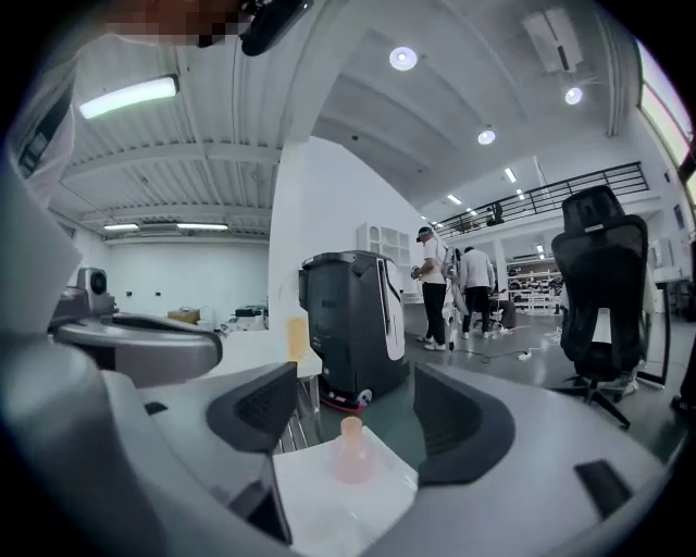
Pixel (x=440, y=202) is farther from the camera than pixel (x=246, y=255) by 1.96 m.
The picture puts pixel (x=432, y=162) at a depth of 4.94 m.
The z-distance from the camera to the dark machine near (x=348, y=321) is 0.97 m.
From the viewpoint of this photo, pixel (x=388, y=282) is 1.18 m away.
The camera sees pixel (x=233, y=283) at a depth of 3.67 m.
